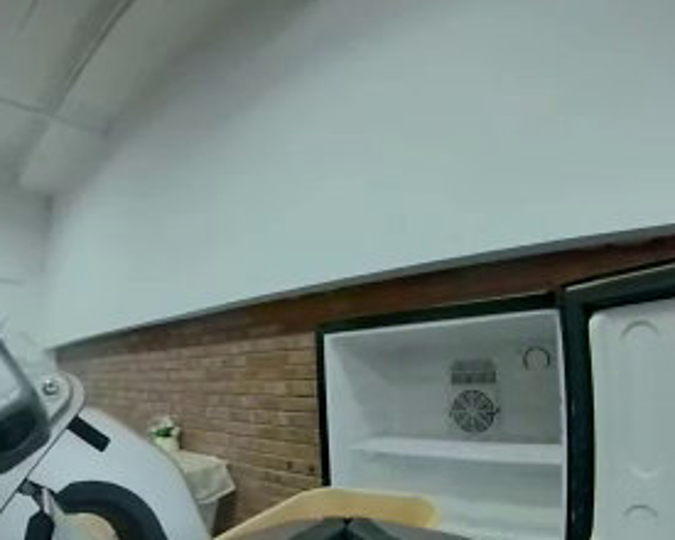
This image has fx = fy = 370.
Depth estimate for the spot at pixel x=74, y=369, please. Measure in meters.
~3.01 metres.
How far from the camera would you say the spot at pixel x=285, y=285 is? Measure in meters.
~1.32 metres.
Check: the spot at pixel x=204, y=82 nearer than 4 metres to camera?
Yes.
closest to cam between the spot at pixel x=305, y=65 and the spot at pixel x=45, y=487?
The spot at pixel x=45, y=487.
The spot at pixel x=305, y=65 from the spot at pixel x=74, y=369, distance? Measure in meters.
~3.27 metres.
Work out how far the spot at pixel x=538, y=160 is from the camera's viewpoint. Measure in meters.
~0.88 metres.
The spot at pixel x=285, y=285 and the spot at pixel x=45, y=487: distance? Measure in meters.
~1.23 metres.
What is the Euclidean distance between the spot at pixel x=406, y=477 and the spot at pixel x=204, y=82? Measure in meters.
~2.17 metres.
